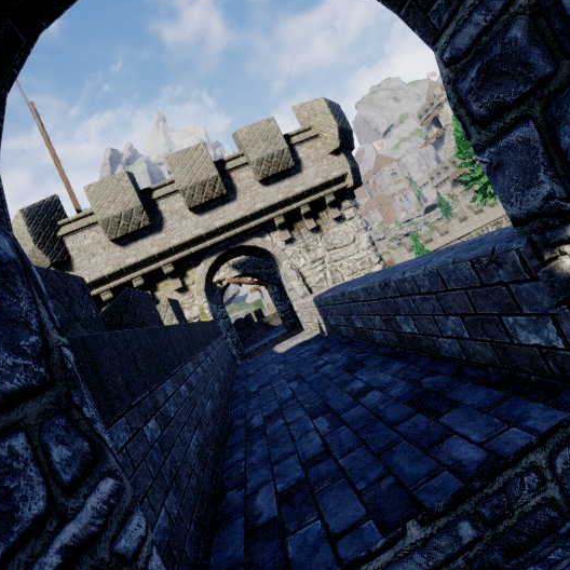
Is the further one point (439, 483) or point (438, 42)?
point (438, 42)

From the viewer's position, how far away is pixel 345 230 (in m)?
12.4

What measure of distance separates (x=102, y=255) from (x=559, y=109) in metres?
11.7

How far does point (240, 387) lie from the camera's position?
7.89m

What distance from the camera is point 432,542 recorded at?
1.85 m

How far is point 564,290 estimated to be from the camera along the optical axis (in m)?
2.07

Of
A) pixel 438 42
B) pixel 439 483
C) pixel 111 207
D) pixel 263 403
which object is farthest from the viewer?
pixel 111 207

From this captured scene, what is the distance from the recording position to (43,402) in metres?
1.50

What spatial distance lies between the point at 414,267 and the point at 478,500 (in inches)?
91.7

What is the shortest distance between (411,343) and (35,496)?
390cm

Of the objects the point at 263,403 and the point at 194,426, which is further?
the point at 263,403

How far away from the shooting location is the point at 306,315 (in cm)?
1091

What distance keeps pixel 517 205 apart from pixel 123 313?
5.73 metres

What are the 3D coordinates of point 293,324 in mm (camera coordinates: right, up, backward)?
(483, -2179, -19679)

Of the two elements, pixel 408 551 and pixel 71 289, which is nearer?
pixel 408 551

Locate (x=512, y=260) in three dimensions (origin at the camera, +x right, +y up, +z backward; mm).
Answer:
(1482, 163, -2198)

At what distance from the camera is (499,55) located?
1846 mm

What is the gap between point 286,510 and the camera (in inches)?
100

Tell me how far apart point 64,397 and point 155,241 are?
1020 cm

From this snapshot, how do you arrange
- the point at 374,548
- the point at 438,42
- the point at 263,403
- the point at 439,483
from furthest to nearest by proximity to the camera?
the point at 263,403 > the point at 438,42 > the point at 439,483 > the point at 374,548

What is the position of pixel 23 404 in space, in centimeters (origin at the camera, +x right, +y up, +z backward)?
(-100, -45, -138)

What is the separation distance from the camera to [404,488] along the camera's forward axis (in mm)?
2164

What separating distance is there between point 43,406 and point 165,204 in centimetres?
1070
